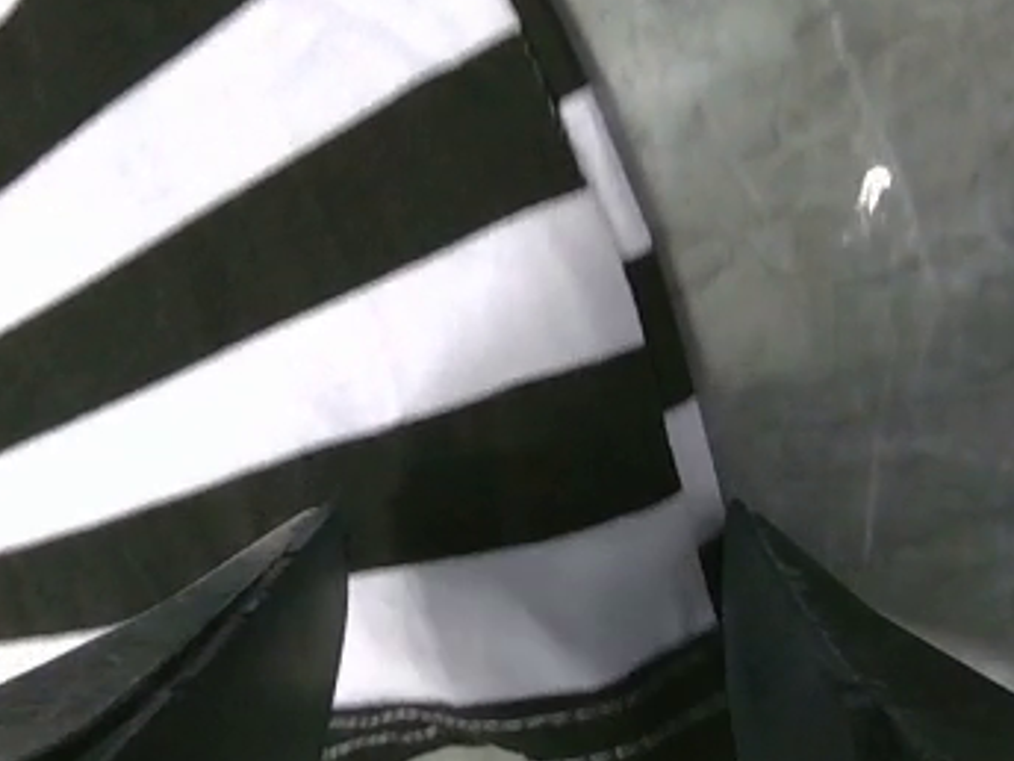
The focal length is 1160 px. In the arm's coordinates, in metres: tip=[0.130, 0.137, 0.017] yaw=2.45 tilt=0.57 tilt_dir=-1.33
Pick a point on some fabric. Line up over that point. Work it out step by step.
Fabric: at (113, 163)
Spot straight below the gripper: (565, 501)
Error right in the picture ≈ -0.076 m
Error up in the picture ≈ 0.035 m
Picture right, in the arm's axes = (cos(yaw), sin(yaw)) = (cos(2.45), sin(2.45)) = (-0.770, 0.638)
Picture up, in the arm's axes = (-sin(yaw), cos(yaw)) = (-0.638, -0.770)
Move = error right × picture right + error up × picture up = -0.076 × (-0.770, 0.638) + 0.035 × (-0.638, -0.770) = (0.036, -0.075) m
Goal = tip + move = (0.130, 0.137) + (0.036, -0.075) = (0.166, 0.062) m
Length of the move = √(0.036² + (-0.075)²) = 0.083 m
Already lined up (within 0.02 m)? 0.083 ≥ 0.02, so no
